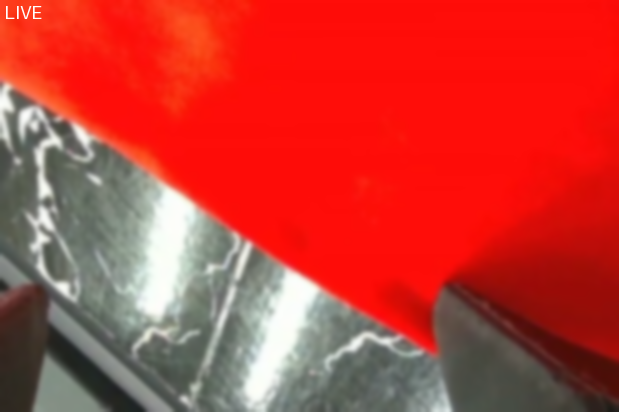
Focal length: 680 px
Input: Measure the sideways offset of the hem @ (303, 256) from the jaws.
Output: Right: 1.5 cm
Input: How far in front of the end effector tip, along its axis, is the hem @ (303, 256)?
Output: 1.7 cm
